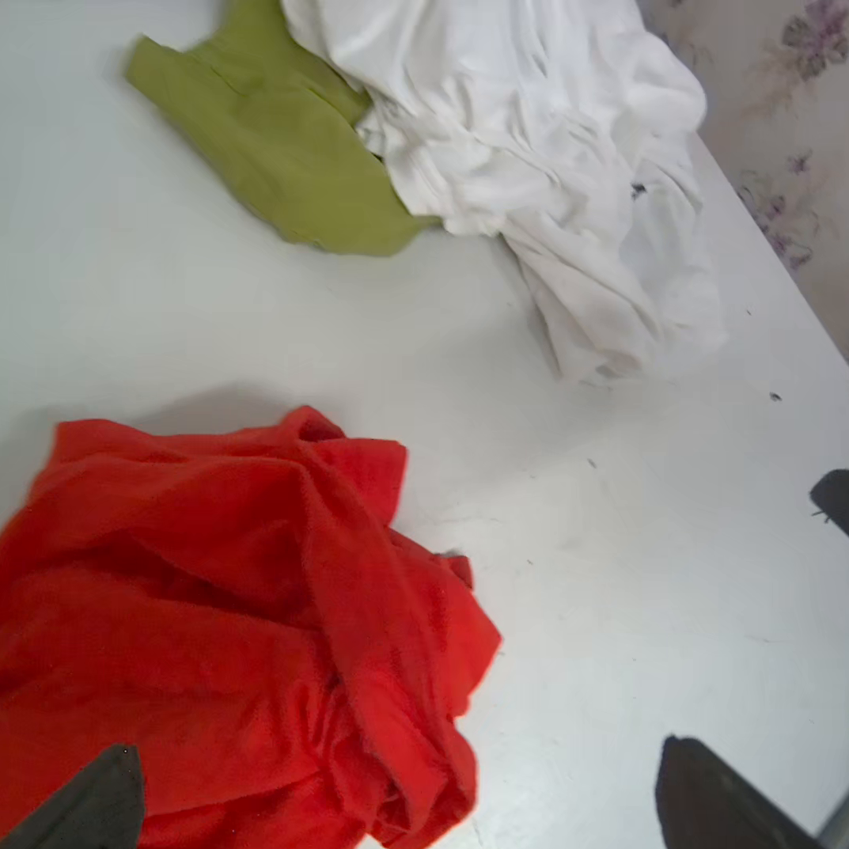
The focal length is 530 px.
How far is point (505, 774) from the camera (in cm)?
30.2
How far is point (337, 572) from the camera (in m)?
0.19
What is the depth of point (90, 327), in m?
0.30
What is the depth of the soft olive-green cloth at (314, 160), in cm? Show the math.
Actual span ≈ 20.1 cm
Edge pixels: (205, 41), (396, 251)
Span in pixels = √((396 − 205)² + (251 − 41)²) = 284 px
Depth = focal length × actual span ÷ span in pixels = 530 × 20.1 ÷ 284 = 37.5 cm
